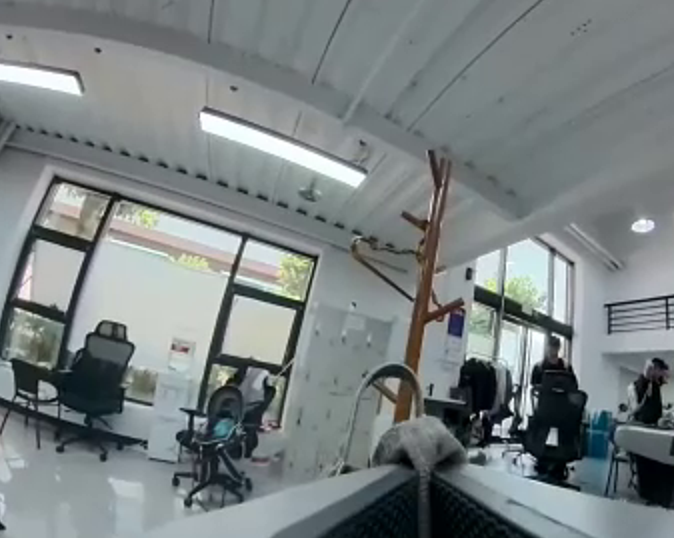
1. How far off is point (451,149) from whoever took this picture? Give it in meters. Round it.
Point (451,149) sits about 2.2 m away.
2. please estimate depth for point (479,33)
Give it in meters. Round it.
Close to 1.3 m.
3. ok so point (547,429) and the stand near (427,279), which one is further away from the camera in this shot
The more distant is point (547,429).
